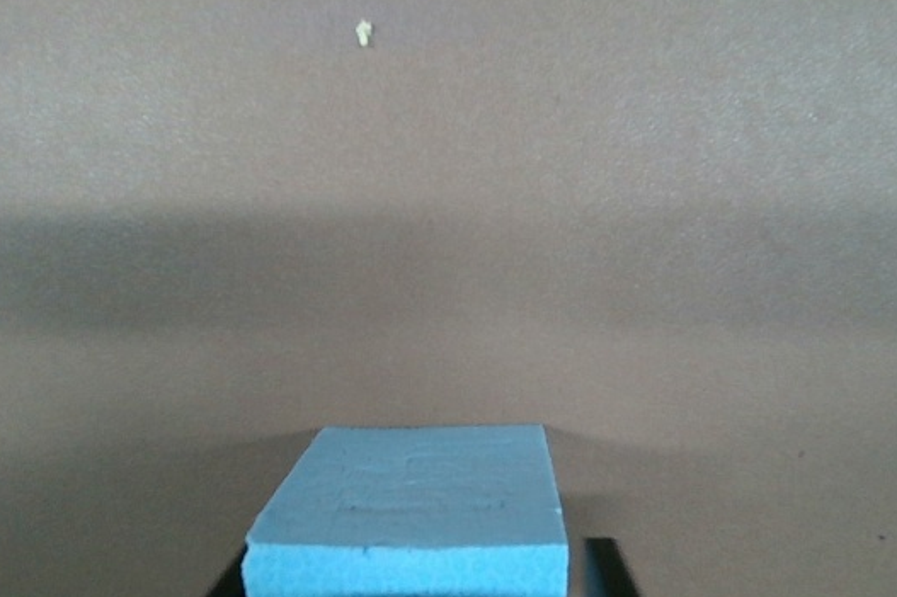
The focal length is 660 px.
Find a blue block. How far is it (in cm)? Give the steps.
Location: (405, 560)
Edge pixels: (244, 577), (565, 577)
Size in pixels = 565 − 244 = 321 px
Physical size ≈ 5.7 cm
Distance = focal length × physical size / size in pixels = 660 × 5.7 / 321 = 11.7 cm
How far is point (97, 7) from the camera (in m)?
0.149
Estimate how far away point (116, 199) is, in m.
0.158
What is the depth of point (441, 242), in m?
0.161
